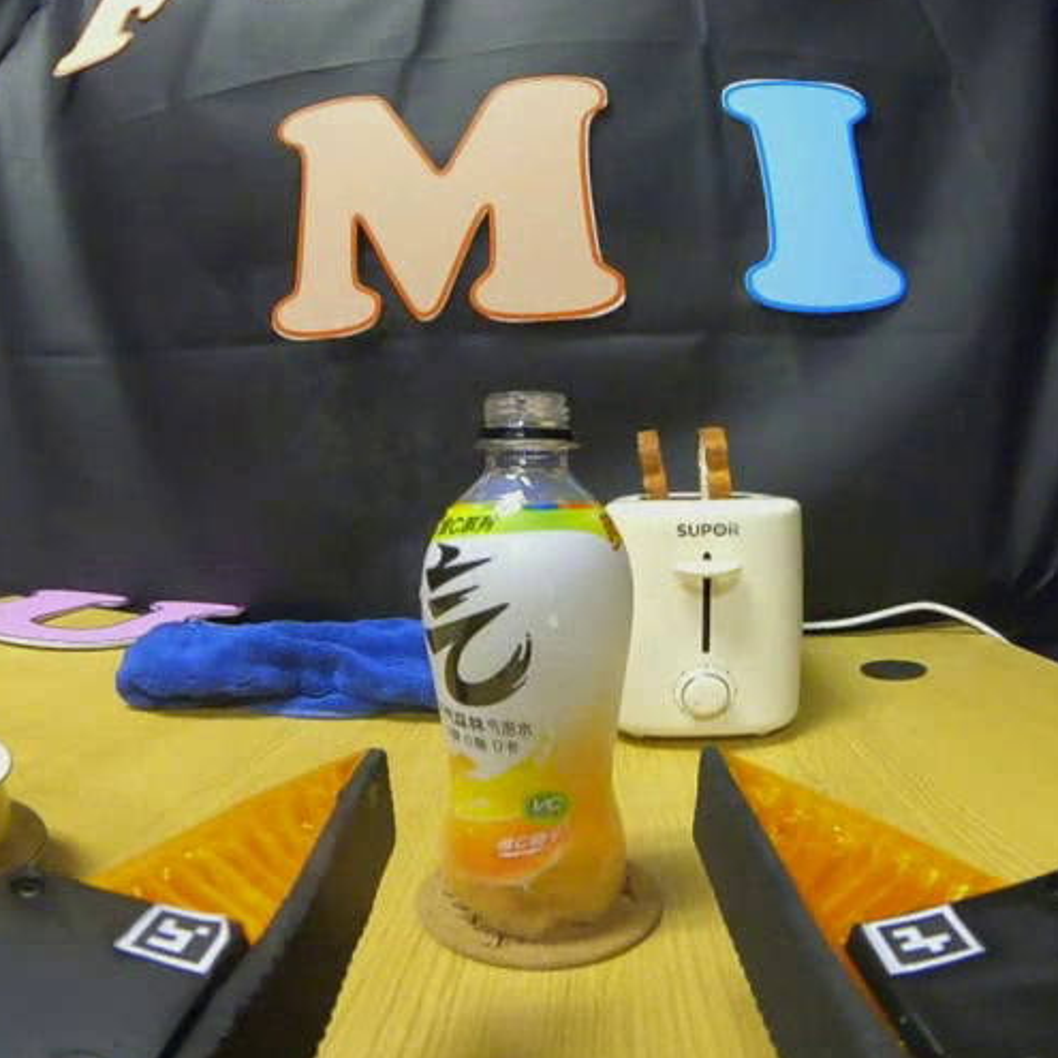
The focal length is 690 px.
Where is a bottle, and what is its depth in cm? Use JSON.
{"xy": [524, 590], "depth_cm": 17.9}
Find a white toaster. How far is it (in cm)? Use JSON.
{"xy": [714, 548], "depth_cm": 41.5}
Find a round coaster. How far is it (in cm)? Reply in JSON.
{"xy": [582, 943], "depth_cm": 19.4}
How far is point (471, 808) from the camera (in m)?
0.190
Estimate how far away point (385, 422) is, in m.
0.794
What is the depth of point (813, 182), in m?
0.749
